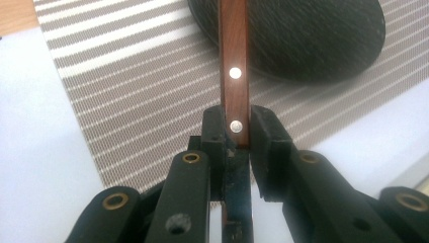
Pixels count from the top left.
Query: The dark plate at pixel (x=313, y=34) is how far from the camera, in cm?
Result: ~22.6 centimetres
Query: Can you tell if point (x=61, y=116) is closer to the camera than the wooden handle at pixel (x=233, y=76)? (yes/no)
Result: No
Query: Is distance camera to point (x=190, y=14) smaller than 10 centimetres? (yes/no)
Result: No
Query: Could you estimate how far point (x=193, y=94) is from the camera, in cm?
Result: ~19.6 centimetres
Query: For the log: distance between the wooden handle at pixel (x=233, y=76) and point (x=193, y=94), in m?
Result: ~0.103 metres
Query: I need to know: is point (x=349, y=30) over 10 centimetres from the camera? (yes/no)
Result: Yes
